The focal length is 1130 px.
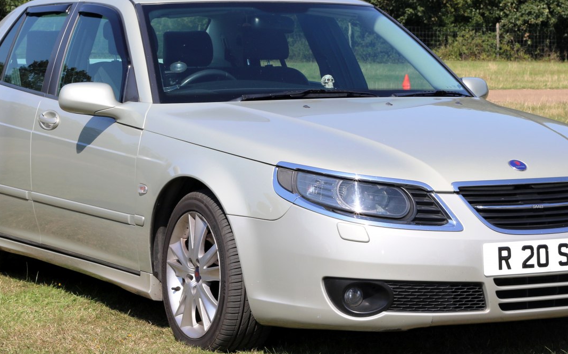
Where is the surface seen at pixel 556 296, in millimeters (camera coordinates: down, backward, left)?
(477, -4477, -1081)

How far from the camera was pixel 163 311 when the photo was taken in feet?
19.2

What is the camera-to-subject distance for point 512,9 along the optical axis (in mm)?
47269

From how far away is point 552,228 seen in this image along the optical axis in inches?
174

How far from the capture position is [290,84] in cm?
551

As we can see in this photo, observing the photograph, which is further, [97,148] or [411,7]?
[411,7]

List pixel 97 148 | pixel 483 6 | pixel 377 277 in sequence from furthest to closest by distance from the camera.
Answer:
pixel 483 6, pixel 97 148, pixel 377 277

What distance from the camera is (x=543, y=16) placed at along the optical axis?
44897 mm

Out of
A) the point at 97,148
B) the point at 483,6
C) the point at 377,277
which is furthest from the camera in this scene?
the point at 483,6

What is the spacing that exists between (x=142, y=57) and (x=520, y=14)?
41.9 meters

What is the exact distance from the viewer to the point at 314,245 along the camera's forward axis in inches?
169

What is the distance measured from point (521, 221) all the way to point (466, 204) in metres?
0.25

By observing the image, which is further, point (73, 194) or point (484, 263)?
point (73, 194)

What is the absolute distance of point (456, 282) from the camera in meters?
4.30

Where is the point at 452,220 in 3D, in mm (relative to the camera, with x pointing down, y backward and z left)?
(164, -4269, -640)

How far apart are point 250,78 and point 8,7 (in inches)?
1906

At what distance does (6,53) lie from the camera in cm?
669

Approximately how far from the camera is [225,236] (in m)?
4.59

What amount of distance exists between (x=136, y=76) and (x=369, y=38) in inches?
58.5

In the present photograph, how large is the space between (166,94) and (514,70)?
29.8 metres

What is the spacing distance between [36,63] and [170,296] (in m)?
1.94

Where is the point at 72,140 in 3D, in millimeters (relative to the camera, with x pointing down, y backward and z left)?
(-179, -5557, 1041)

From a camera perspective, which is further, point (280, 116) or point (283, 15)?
point (283, 15)
